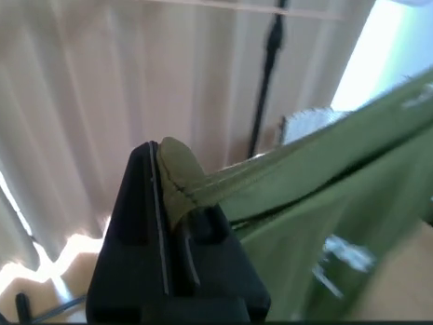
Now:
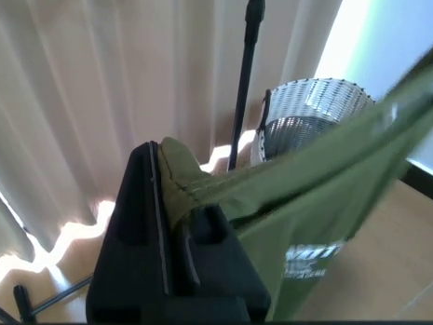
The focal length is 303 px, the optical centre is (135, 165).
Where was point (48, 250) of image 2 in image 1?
[53, 260]
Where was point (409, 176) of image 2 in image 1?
[430, 215]
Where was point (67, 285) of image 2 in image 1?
[69, 297]
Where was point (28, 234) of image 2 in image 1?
[35, 242]
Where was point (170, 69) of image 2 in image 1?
[188, 90]
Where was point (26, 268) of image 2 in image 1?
[30, 277]
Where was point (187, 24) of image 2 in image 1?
[207, 48]
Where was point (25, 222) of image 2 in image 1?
[33, 230]
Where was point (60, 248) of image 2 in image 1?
[66, 259]
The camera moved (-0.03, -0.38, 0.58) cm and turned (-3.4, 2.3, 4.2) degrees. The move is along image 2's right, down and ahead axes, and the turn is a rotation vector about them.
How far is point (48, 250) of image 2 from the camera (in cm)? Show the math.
In image 1: (53, 260)
Lens distortion: small
With the camera's turn undone = (53, 260) rotated by (3.4, -2.3, -4.2) degrees = (48, 248)
Disparity in y = 248 - 250 = -2 px, too small to triangulate
Depth by eye: about 110.4 cm
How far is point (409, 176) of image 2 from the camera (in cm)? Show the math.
In image 1: (430, 215)
Lens distortion: small
With the camera's turn undone = (430, 215) rotated by (3.4, -2.3, -4.2) degrees = (408, 175)
Disparity in x = 408 - 409 = -1 px, too small to triangulate
Depth by eye: about 121.6 cm
